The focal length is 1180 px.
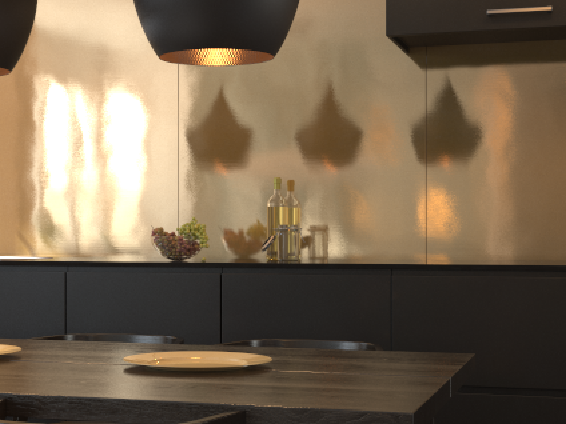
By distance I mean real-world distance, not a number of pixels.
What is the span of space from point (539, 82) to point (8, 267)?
222 cm

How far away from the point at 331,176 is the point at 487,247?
0.70 meters

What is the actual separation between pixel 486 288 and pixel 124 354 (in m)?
1.52

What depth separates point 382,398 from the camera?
228cm

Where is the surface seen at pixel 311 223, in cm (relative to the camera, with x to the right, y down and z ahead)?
(12, 5, 498)

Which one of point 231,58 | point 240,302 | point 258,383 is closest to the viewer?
point 258,383

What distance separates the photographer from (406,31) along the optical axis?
4419 millimetres

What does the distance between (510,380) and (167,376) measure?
1823mm

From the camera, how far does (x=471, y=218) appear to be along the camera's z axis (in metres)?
4.82

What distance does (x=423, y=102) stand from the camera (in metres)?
4.88

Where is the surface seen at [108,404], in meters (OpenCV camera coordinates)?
(-0.33, 0.37, 2.24)

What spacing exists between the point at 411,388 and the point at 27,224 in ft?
10.7

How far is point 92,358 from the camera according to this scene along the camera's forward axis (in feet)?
9.71

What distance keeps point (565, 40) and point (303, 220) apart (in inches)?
49.8

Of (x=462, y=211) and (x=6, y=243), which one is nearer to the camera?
(x=462, y=211)

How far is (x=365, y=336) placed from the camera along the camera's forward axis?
4205mm

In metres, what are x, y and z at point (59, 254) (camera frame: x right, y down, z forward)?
(-1.01, 0.19, 5.28)

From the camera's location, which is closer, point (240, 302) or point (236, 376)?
point (236, 376)

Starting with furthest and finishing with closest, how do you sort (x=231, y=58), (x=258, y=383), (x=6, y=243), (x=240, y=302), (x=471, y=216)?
1. (x=6, y=243)
2. (x=471, y=216)
3. (x=240, y=302)
4. (x=231, y=58)
5. (x=258, y=383)

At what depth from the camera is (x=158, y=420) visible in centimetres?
221

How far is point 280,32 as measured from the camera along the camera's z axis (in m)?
2.74

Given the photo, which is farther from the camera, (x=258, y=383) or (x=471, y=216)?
(x=471, y=216)

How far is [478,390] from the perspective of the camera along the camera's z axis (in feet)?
13.5
